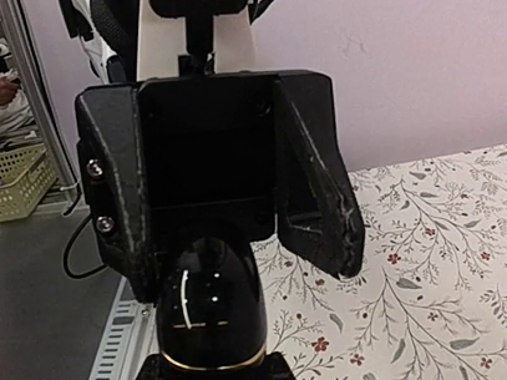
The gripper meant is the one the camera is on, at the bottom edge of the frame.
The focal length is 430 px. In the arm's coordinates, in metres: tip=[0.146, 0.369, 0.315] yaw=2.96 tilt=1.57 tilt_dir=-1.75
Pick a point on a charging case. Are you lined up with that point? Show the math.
Charging case: pixel (208, 330)
Spot straight below the gripper: (215, 370)
Error right in the image ≈ 0.004 m
Error up in the image ≈ -0.009 m, ignoring height (the point only appears above the landing spot because of the viewpoint)
Image right, in the arm's axes = (cos(yaw), sin(yaw)) = (cos(2.96), sin(2.96)) = (-0.984, 0.181)
Image up, in the arm's axes = (-sin(yaw), cos(yaw)) = (-0.181, -0.984)
Move = error right × image right + error up × image up = 0.004 × (-0.984, 0.181) + (-0.009) × (-0.181, -0.984) = (-0.002, 0.010) m
Goal = tip + move = (0.146, 0.369) + (-0.002, 0.010) = (0.144, 0.379) m
Distance to move = √((-0.002)² + 0.010²) = 0.010 m
Lined up (within 0.02 m)? 0.010 < 0.02, so yes
